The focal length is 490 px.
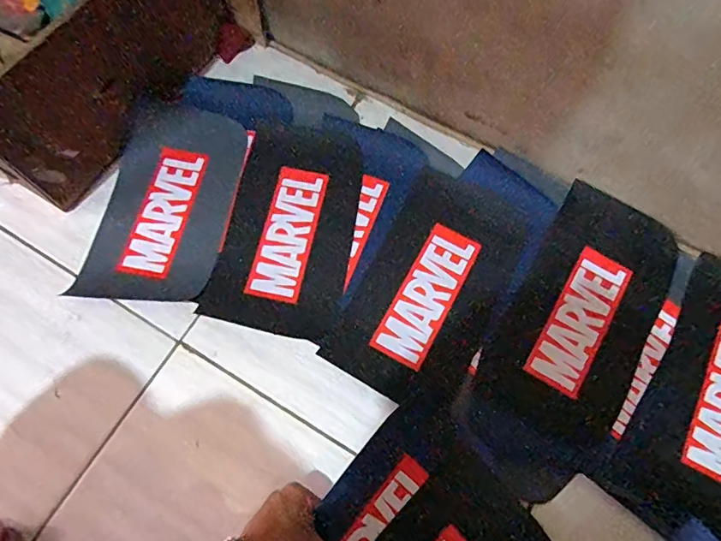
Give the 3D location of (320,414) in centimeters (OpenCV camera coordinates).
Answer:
(-4.1, 15.0, 50.7)

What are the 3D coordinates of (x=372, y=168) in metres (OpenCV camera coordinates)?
(0.015, -0.127, 0.606)

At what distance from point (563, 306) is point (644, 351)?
9.6 cm

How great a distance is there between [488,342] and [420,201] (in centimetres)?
18.4

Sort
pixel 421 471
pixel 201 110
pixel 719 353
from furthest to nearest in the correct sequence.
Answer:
1. pixel 201 110
2. pixel 719 353
3. pixel 421 471

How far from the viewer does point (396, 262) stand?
0.564 meters

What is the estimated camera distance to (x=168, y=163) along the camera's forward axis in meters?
0.597

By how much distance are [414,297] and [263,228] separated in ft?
0.638

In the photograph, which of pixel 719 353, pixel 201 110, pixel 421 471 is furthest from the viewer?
pixel 201 110

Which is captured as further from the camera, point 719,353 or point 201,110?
point 201,110

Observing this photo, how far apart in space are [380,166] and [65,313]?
0.405 m

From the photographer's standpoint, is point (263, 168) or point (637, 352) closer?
point (637, 352)

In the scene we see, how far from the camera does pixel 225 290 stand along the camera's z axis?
541 millimetres

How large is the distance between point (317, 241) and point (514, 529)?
0.363 meters

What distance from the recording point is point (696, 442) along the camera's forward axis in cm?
49.9

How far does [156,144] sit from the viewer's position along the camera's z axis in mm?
602

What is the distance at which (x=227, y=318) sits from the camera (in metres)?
0.530

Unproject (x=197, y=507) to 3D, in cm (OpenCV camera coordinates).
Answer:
(-16.5, 23.9, 49.1)

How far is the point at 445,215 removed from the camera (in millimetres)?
579

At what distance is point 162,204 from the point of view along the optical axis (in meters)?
0.586

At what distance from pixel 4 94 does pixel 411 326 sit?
1.473 feet

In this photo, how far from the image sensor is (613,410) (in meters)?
0.509

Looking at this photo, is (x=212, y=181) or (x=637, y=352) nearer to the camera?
(x=637, y=352)
